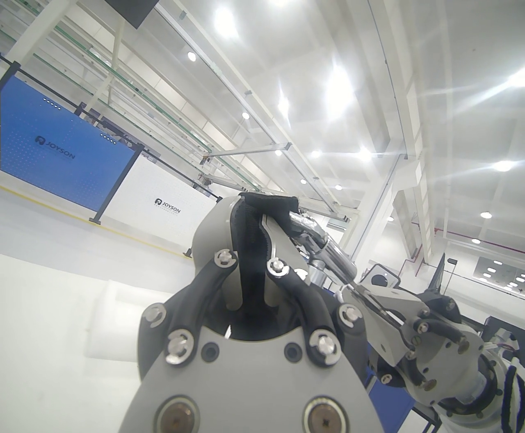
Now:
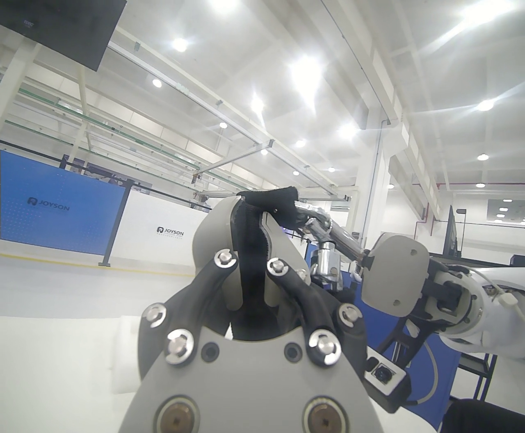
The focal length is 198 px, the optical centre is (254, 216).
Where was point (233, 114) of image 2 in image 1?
[259, 108]
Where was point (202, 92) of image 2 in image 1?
[234, 77]
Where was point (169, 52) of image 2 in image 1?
[212, 29]
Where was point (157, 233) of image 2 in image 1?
[154, 204]
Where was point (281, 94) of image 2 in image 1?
[310, 101]
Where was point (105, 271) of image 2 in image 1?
[94, 227]
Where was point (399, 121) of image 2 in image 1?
[416, 159]
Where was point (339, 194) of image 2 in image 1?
[340, 214]
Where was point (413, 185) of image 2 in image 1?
[412, 223]
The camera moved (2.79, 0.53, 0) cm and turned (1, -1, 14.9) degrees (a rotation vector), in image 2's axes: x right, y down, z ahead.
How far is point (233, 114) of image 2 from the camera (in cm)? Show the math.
Match in image 1: (259, 108)
Lens distortion: small
With the camera's turn undone = (259, 108) rotated by (-1, 1, -14.9) degrees = (235, 114)
Parallax in x = 235 − 233 = 2 px, too small to triangulate
Depth ≈ 453.8 cm
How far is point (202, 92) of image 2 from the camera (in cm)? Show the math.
Match in image 1: (234, 77)
Lens distortion: small
With the camera's turn undone = (234, 77) rotated by (-1, 1, -14.9) degrees = (204, 92)
Parallax in x = 204 − 202 = 2 px, too small to triangulate
Depth ≈ 407.6 cm
